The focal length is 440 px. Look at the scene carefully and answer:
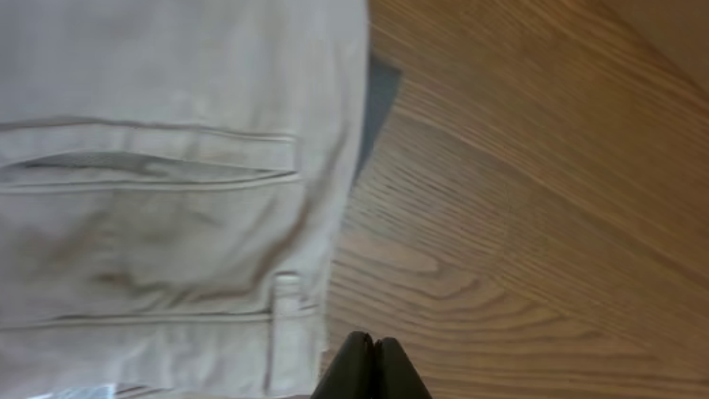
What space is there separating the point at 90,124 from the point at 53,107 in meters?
0.02

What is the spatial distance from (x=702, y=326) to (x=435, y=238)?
33.6 centimetres

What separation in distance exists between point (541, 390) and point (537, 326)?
56 millimetres

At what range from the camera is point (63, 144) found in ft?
0.61

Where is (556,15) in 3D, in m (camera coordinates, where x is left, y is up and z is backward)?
(-0.162, 0.148, -0.344)

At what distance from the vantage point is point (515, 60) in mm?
333

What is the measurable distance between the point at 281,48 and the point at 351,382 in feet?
0.54

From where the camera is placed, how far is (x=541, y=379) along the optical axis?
361mm

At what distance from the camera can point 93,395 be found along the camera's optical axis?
20.4cm

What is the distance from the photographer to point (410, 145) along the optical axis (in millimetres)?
307

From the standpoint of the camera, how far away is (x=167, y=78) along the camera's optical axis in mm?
188

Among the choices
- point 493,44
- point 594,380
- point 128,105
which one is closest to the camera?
point 128,105

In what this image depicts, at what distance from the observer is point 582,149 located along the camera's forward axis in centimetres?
36.2

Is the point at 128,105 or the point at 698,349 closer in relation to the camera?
the point at 128,105

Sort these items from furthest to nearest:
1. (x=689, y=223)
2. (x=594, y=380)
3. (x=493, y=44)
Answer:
(x=689, y=223) > (x=594, y=380) > (x=493, y=44)

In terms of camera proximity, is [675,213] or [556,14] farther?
[675,213]

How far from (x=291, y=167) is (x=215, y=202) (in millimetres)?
37

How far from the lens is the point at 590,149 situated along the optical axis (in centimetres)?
36.5

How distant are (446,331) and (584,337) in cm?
14.4

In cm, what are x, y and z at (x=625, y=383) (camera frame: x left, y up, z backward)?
(-25.3, -17.2, -39.7)

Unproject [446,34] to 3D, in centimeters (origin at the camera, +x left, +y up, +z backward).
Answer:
(-6.6, 11.8, -31.1)

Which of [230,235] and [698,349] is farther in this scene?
[698,349]

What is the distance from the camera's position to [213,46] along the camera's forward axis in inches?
7.56
